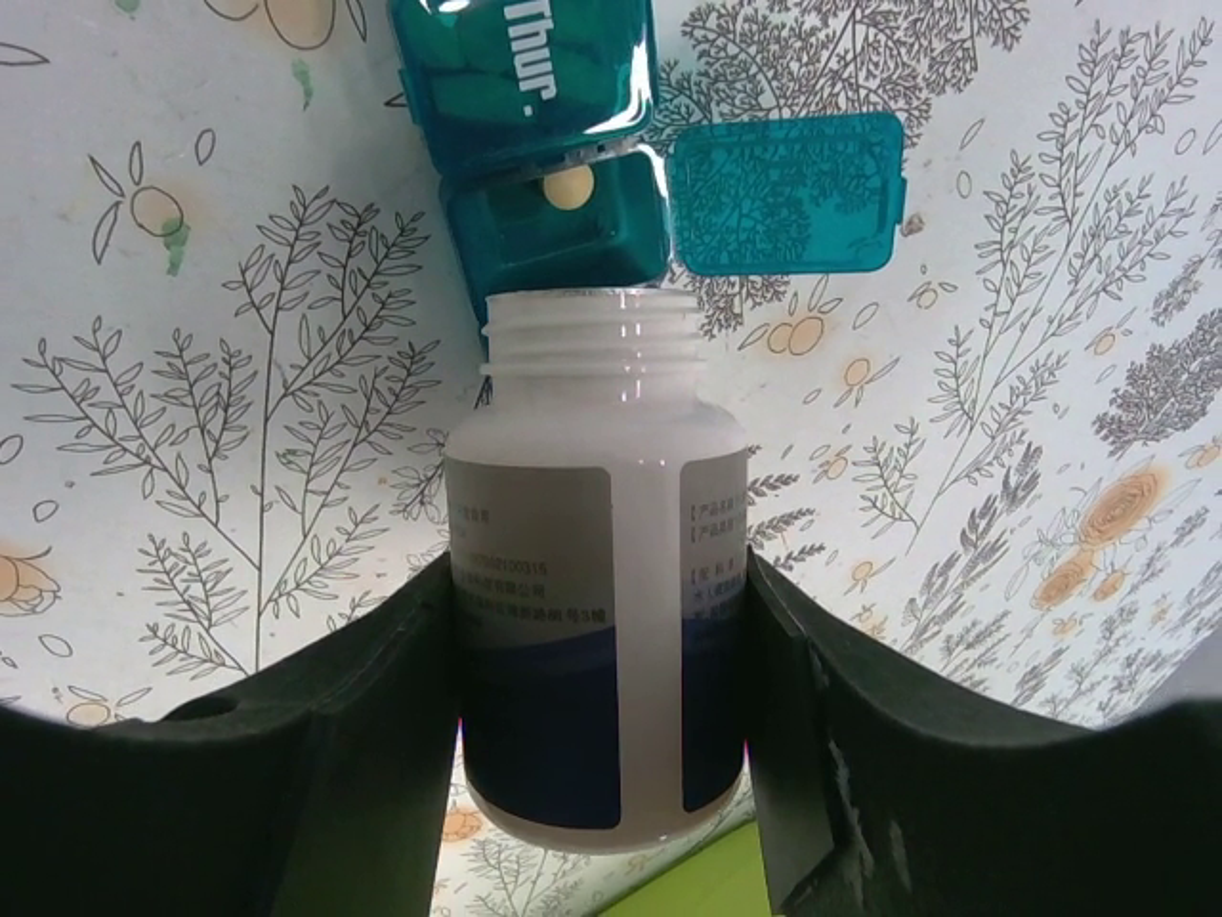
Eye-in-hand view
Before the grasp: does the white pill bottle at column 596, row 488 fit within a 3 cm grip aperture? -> nope
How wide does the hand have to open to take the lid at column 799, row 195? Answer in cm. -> about 2.6 cm
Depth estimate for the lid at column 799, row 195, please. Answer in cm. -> about 13.0 cm
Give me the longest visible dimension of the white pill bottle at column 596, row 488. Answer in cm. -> about 8.4 cm
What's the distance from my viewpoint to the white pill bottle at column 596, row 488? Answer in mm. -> about 103 mm
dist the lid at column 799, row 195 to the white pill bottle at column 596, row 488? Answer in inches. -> about 2.6 in
